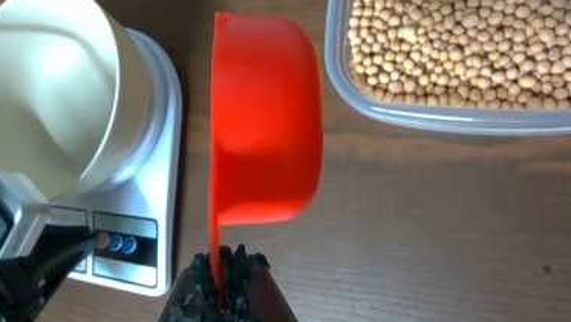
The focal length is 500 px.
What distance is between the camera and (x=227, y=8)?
405mm

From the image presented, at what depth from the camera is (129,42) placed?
1.109 ft

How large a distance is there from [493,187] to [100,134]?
0.947 ft

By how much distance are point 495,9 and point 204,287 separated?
263 millimetres

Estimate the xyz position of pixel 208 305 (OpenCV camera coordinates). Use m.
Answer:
(-0.013, 0.024, 0.082)

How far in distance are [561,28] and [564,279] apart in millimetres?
144

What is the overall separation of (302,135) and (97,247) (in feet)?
1.176

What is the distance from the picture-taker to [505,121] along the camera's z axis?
26.7 centimetres

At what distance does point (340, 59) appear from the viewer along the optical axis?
29.5 centimetres

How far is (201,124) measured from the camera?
0.404 metres

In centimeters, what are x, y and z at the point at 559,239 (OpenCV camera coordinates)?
(15.8, 4.5, 32.1)

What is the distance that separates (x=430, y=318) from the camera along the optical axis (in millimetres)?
340

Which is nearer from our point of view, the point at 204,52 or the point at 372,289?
the point at 372,289

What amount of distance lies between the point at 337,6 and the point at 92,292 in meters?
0.318

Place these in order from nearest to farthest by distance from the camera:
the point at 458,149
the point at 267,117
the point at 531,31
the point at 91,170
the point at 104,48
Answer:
1. the point at 267,117
2. the point at 531,31
3. the point at 91,170
4. the point at 458,149
5. the point at 104,48

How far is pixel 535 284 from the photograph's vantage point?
323mm

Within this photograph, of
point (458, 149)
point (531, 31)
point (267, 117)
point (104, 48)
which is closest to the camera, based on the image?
point (267, 117)

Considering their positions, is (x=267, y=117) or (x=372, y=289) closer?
(x=267, y=117)

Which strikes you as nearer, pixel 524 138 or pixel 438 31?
pixel 438 31

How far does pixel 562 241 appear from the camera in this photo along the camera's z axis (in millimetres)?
320

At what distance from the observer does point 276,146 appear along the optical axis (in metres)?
0.098

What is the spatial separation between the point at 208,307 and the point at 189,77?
351 millimetres

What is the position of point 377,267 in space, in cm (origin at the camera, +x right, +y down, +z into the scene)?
(6.0, 7.1, 35.3)
